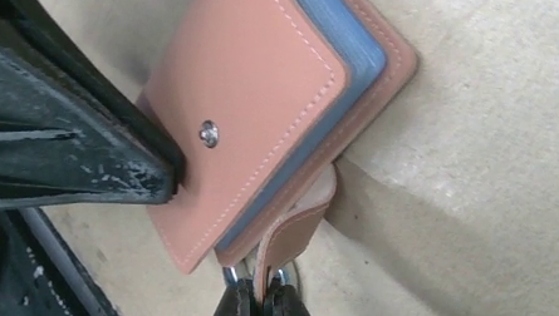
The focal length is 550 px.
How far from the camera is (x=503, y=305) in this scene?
144 mm

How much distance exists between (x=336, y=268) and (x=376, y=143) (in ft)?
0.147

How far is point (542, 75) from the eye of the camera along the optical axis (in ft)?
0.435

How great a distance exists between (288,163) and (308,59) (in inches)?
1.19

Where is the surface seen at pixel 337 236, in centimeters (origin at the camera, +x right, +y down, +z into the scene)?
(1.9, 2.6, 17.8)

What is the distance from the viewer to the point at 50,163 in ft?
0.565

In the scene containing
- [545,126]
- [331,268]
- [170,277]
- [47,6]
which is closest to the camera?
[545,126]

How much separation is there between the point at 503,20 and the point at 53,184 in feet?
0.464

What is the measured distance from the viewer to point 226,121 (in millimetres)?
167

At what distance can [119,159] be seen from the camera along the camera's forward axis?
0.565 feet

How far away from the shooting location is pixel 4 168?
0.567 ft

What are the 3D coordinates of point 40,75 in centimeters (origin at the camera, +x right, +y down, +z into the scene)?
(-6.9, -2.4, 15.6)

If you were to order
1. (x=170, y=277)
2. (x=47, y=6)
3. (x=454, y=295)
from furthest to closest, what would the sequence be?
1. (x=47, y=6)
2. (x=170, y=277)
3. (x=454, y=295)

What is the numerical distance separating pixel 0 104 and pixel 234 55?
72 mm

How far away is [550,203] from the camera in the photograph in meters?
0.134

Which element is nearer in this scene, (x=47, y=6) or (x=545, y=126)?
(x=545, y=126)

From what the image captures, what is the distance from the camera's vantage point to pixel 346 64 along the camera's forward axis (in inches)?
5.43

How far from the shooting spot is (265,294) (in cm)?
13.0

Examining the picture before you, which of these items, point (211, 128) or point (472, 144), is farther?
point (211, 128)

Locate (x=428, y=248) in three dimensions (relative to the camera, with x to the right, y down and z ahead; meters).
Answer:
(0.043, 0.026, 0.157)

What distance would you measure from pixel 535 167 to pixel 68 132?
0.436 ft

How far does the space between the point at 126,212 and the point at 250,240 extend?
9.9 cm

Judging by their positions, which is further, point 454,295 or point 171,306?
point 171,306
